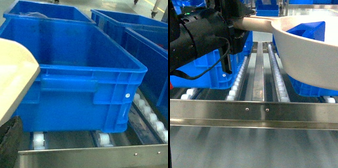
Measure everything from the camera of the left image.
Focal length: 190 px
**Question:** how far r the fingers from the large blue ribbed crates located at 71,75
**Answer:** approx 249 millimeters

